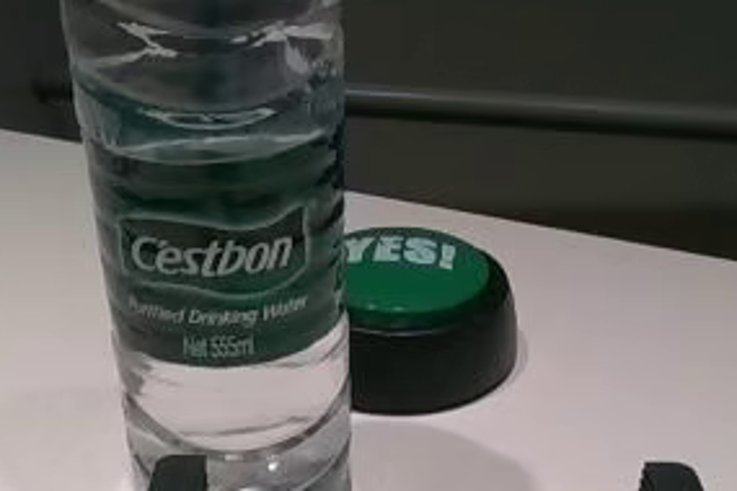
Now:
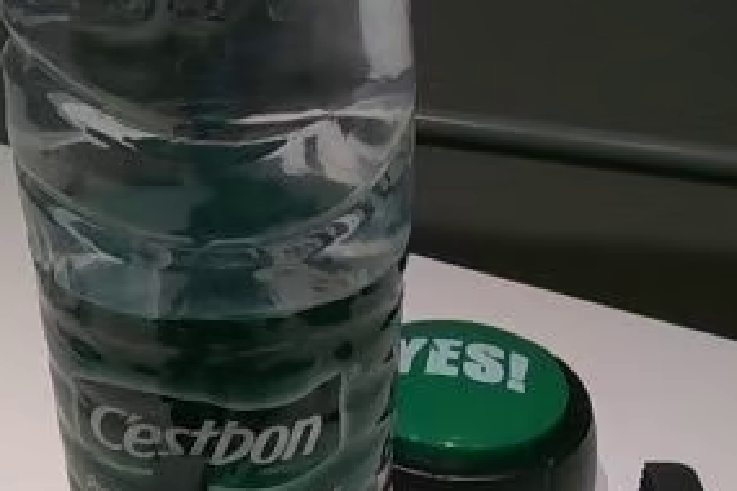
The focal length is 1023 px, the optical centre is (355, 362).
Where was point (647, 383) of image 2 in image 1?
[569, 280]
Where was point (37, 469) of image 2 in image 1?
[63, 373]
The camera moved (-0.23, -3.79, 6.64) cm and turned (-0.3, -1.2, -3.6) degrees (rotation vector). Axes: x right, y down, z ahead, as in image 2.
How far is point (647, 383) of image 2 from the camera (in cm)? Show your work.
Match in image 1: (569, 280)
Lens distortion: small
With the camera's turn undone = (569, 280) rotated by (0.3, 1.2, 3.6) degrees = (596, 289)
Parallax in y = 289 - 383 = -94 px
Pixels from centre = 289 - 362 = -73 px
Depth = (focal length * move down - pixels from centre * move ahead) / parallax = (1023 * (-3.79) - (-73) * 6.64) / (-94) = (-3877.17 - (-484.72)) / (-94) = -3392.45 / (-94) = 36.1 cm
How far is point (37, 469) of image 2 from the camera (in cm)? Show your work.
Match in image 1: (63, 373)
Lens distortion: small
With the camera's turn undone = (63, 373) rotated by (0.3, 1.2, 3.6) degrees = (86, 350)
Parallax in y = 350 - 469 = -119 px
Pixels from centre = 350 - 362 = -12 px
Depth = (focal length * move down - pixels from centre * move ahead) / parallax = (1023 * (-3.79) - (-12) * 6.64) / (-119) = (-3877.17 - (-79.68)) / (-119) = -3797.49 / (-119) = 31.9 cm
